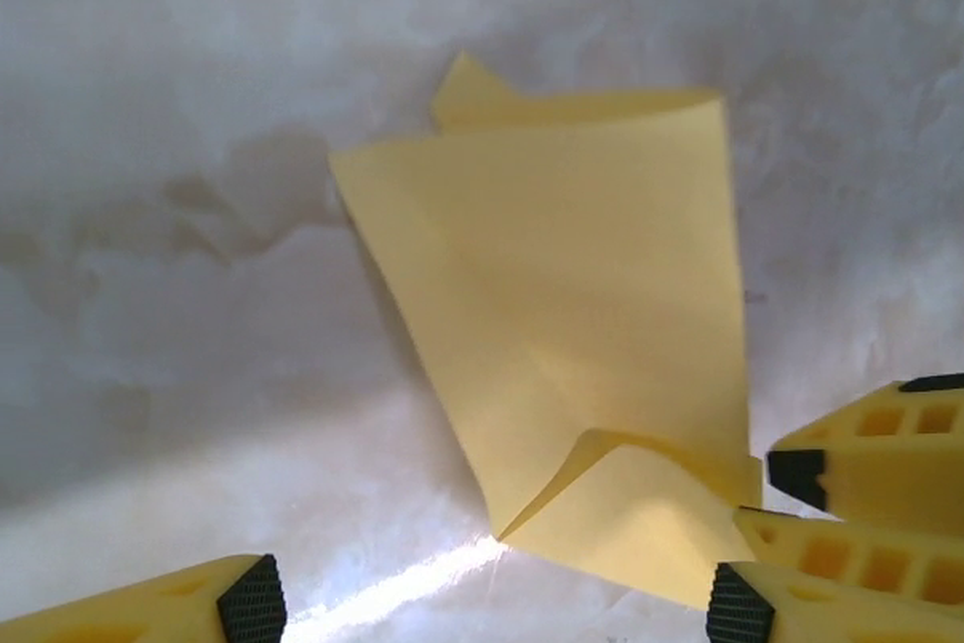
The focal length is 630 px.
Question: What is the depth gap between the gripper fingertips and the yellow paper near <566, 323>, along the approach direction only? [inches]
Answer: 3.4 in

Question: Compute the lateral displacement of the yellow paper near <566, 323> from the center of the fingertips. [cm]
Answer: 1.9 cm right

